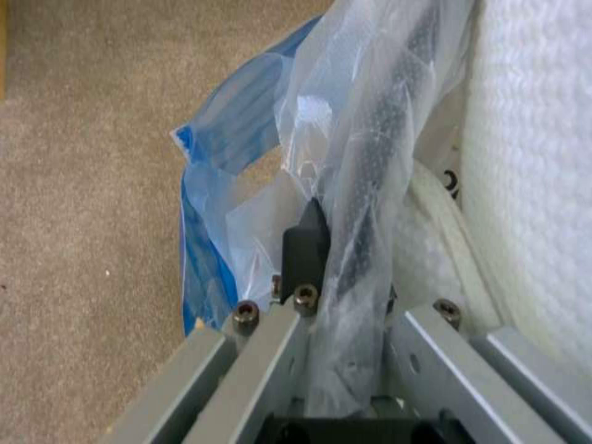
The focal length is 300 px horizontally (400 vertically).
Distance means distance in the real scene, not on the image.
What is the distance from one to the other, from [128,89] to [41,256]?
0.231m

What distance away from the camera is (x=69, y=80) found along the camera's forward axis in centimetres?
48.3

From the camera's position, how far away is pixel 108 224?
17.37 inches

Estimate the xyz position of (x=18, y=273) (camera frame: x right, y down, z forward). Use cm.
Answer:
(-37.6, 5.1, 40.4)

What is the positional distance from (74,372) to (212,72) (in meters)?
0.404

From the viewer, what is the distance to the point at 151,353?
0.413 m

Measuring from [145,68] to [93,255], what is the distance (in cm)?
25.1

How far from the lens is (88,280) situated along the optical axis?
0.419m

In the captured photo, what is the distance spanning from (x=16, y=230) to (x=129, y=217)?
145 mm

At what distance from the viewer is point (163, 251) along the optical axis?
44.7cm

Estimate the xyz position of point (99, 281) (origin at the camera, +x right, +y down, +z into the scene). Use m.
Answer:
(-0.276, 0.061, 0.422)

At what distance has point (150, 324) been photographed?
0.421 m

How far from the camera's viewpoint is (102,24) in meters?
0.519

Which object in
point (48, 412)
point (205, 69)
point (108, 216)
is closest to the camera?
point (48, 412)

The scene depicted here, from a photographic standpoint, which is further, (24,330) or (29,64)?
(29,64)

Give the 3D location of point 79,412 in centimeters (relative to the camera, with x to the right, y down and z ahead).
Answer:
(-27.8, 18.2, 38.3)

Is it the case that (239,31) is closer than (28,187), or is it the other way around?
(28,187)

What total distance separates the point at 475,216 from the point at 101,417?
18.08 inches

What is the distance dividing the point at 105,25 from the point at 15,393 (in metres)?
0.444

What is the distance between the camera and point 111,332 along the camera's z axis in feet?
1.346

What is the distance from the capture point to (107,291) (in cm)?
42.0

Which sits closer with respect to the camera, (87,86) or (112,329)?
(112,329)

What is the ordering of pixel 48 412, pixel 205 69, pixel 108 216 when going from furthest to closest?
pixel 205 69 > pixel 108 216 > pixel 48 412
